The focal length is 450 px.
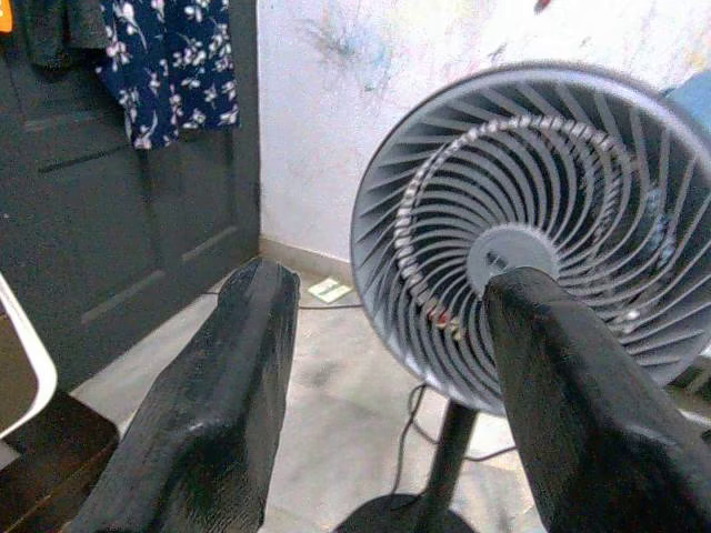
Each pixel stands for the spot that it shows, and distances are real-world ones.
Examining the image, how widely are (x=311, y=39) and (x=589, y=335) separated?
128.7 cm

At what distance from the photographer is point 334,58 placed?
119.1 centimetres

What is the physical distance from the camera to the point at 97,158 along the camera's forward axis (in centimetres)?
90.1

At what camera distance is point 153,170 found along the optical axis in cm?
103.1

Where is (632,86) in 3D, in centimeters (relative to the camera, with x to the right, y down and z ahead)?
(17.1, -10.8, 27.7)

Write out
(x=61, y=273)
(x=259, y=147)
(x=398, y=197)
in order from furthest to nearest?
(x=259, y=147) → (x=61, y=273) → (x=398, y=197)

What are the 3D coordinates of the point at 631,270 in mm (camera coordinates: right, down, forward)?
(182, 6, 296)

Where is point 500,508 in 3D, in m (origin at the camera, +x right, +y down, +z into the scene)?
(0.277, 0.472, 0.858)

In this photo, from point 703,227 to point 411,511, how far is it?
73.8 centimetres

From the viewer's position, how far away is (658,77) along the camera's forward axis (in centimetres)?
94.4

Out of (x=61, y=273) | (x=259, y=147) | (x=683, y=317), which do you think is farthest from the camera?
(x=259, y=147)

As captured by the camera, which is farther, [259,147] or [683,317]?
[259,147]

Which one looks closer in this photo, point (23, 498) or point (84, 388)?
point (23, 498)

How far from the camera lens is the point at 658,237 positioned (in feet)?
0.936

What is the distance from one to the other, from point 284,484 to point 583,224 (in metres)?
0.781

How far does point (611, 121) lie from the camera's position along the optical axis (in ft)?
0.920

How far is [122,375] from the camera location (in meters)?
1.034

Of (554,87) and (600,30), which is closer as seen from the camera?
(554,87)

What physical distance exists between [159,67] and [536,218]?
2.658 ft

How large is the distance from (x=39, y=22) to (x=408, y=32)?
29.97 inches

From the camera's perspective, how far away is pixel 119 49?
2.581 ft

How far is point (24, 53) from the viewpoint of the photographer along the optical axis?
2.415 feet

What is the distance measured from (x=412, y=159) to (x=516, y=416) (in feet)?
0.893
